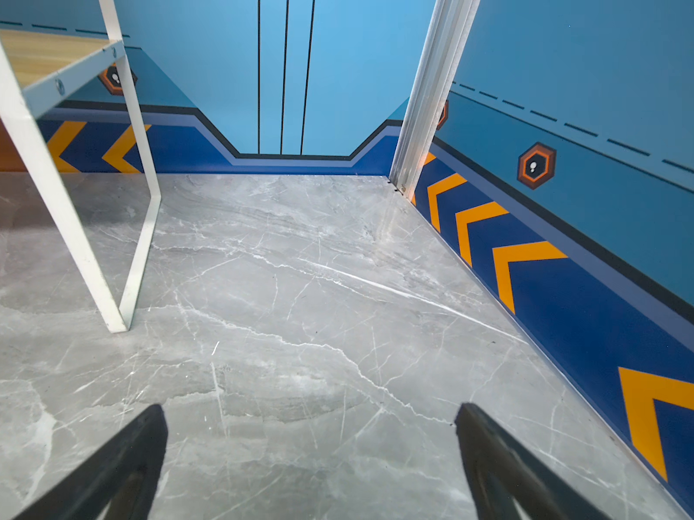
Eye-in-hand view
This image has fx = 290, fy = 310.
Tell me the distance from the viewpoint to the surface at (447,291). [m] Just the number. 0.33
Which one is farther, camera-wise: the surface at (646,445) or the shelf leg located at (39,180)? surface at (646,445)
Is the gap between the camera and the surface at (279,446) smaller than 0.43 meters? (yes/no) yes
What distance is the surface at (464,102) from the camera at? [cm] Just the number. 44
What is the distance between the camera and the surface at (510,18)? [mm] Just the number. 372
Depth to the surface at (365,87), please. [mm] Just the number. 470
